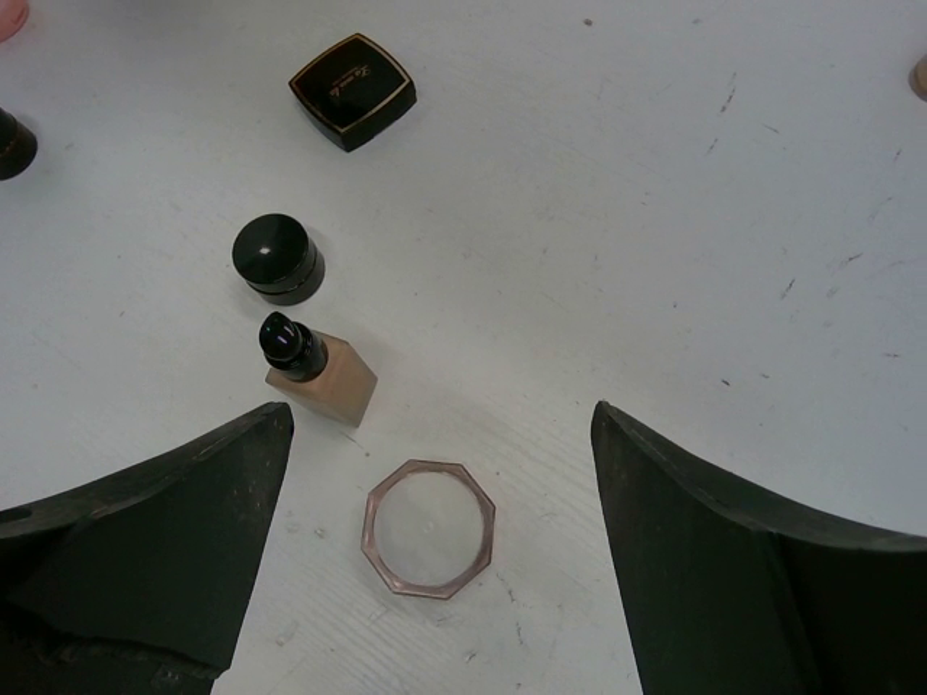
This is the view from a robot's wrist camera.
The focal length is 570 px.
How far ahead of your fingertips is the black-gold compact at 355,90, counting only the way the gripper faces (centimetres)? About 28.5 cm
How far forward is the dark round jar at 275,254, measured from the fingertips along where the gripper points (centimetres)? About 16.5 cm
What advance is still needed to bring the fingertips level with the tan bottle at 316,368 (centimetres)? About 7.4 cm
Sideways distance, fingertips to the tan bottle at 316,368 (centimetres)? Left: 6.0 cm
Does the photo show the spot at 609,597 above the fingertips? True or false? False
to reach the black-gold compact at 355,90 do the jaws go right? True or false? False
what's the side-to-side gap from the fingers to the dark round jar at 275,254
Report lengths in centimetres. Left: 10.1 cm
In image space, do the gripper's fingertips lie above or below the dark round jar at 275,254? Below
